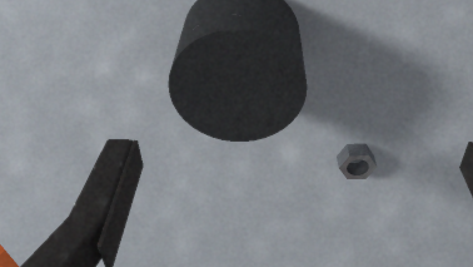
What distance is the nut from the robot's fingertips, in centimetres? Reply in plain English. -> Something like 9cm.
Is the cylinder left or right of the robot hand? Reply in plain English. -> I'd say left.
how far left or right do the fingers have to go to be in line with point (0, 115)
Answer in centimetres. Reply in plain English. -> 14cm to the left to line up with point (0, 115).
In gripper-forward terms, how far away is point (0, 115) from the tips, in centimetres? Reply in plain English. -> Something like 6cm.
